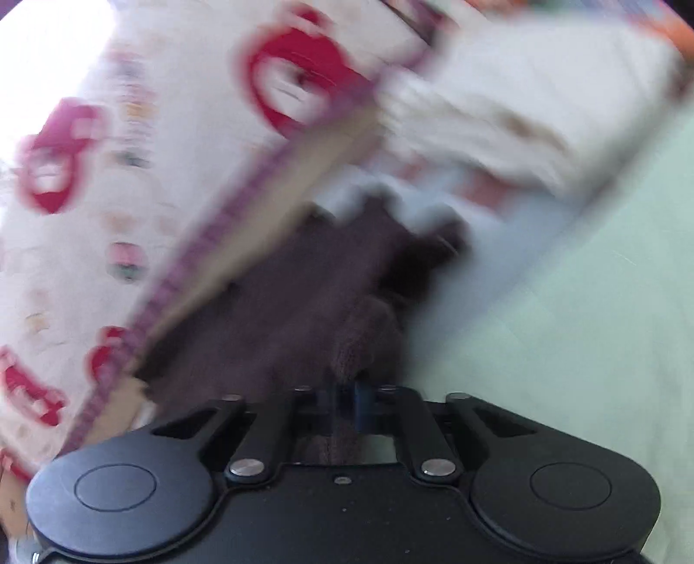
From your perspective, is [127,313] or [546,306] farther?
[127,313]

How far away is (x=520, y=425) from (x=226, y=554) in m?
0.07

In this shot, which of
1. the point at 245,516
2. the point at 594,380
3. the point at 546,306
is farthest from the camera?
the point at 546,306

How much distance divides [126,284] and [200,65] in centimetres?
39.6

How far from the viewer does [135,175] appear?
1.372 feet

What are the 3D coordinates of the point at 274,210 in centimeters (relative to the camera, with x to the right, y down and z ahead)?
(-11.5, -15.3, 52.7)

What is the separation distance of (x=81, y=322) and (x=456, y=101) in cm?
69.1

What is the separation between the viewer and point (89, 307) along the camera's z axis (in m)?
0.47

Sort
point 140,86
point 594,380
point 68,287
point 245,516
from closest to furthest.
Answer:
point 245,516, point 594,380, point 140,86, point 68,287

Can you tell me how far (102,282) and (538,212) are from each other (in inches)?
25.13

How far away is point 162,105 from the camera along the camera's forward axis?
1.267 ft

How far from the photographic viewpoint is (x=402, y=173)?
38.9 centimetres

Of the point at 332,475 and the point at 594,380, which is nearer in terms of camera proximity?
the point at 332,475

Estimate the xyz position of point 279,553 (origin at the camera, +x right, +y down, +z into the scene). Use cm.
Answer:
(-1.0, 3.9, 3.7)

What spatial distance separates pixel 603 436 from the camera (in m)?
0.10

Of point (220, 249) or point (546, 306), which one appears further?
point (220, 249)

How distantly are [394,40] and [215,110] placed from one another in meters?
0.34

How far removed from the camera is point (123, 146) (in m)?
0.39

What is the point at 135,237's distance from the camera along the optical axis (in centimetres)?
45.9

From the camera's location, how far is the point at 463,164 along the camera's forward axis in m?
0.31

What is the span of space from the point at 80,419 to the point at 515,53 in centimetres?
101.4

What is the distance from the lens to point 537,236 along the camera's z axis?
0.20 metres

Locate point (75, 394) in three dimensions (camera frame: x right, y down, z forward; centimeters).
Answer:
(-60.2, 21.0, 52.0)
